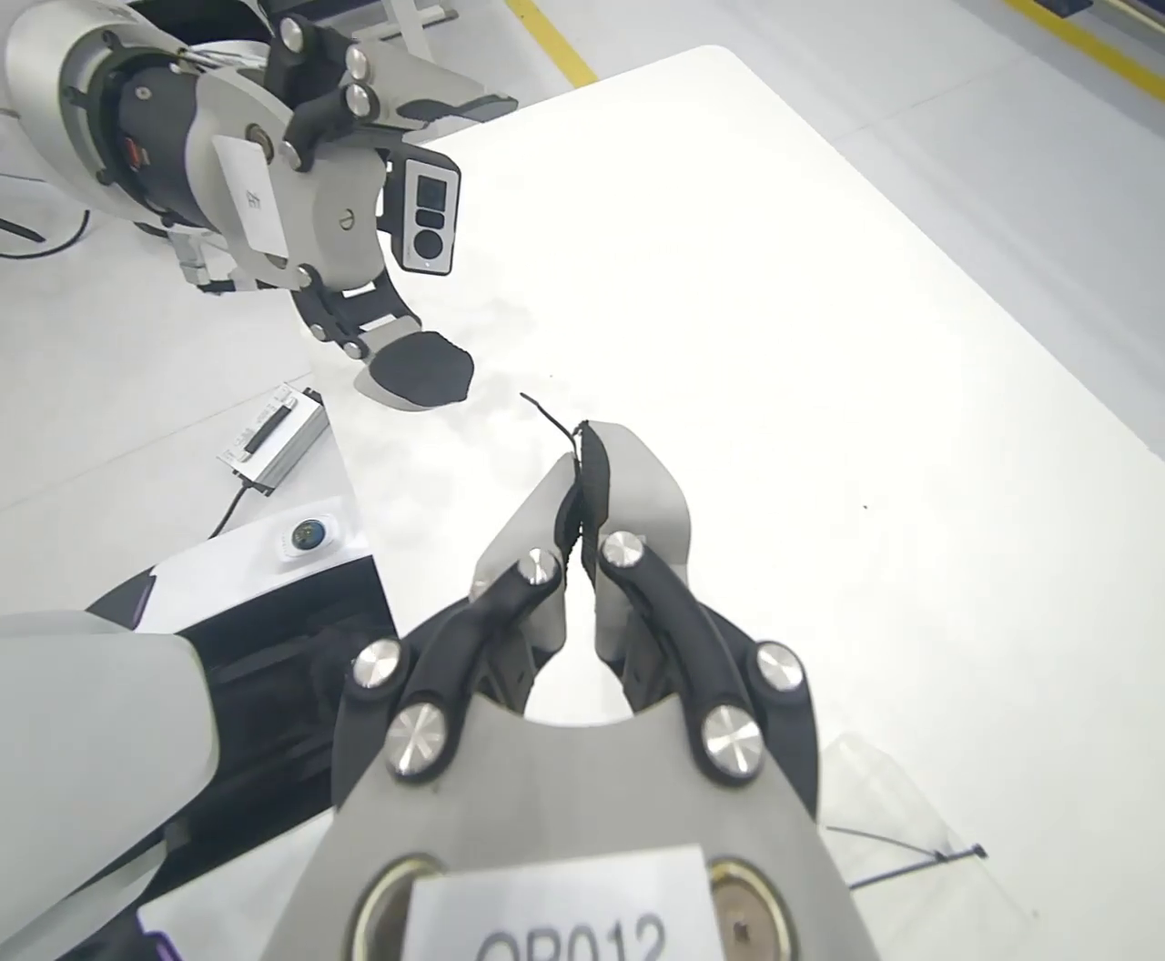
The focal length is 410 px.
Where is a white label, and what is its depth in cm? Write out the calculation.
Position in the image: (644, 905)
Edge pixels: (410, 903), (711, 903)
Apparent size = 711 - 410 = 301 px
Physical size ≈ 3.3 cm
Distance from the camera = focal length · physical size / apparent size = 410 · 3.3 / 301 = 4.5 cm
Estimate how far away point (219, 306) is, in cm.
126.0
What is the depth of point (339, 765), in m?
0.061
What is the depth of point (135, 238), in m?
1.365
